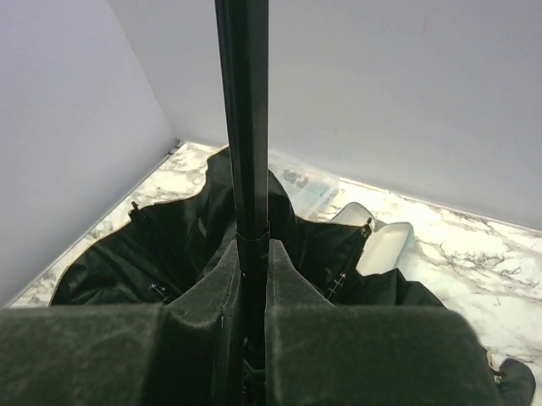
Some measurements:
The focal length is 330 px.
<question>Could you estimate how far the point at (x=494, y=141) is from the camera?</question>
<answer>20.1 in</answer>
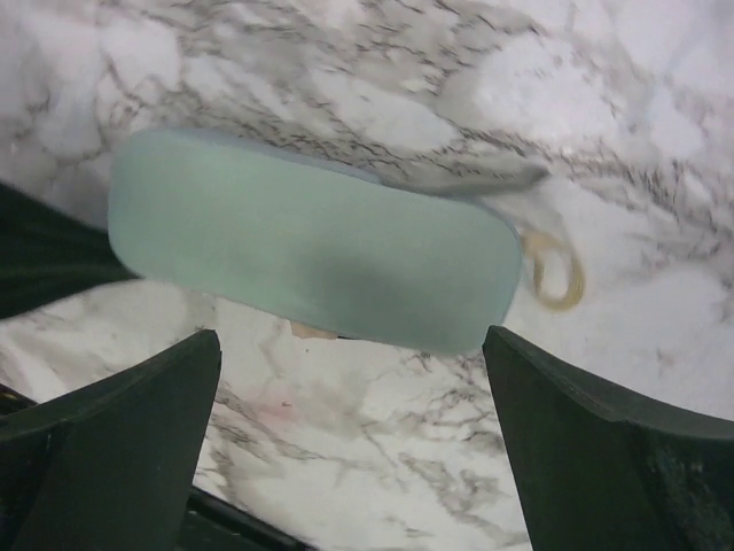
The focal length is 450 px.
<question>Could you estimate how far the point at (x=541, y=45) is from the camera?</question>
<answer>7.8 in</answer>
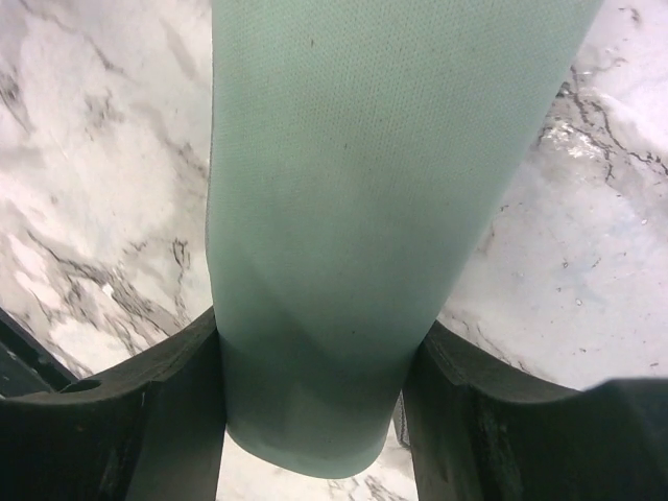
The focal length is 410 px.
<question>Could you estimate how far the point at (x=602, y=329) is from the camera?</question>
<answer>5.7 in</answer>
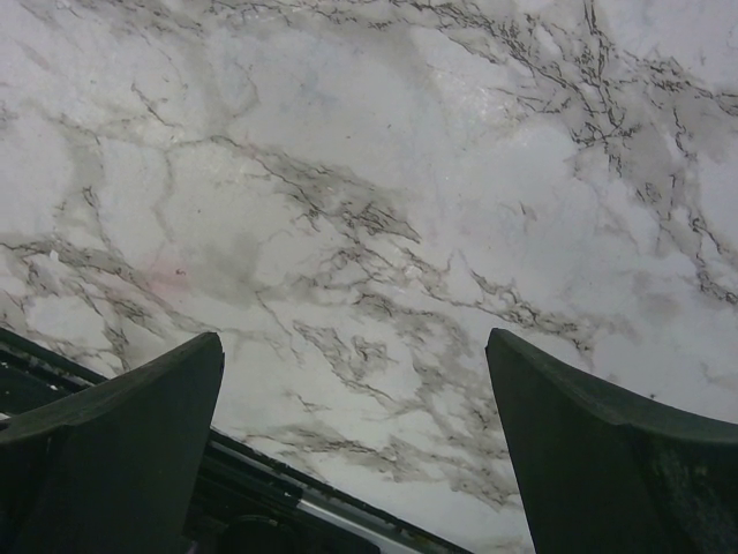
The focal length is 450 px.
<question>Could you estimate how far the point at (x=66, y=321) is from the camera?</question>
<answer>12.2 in</answer>
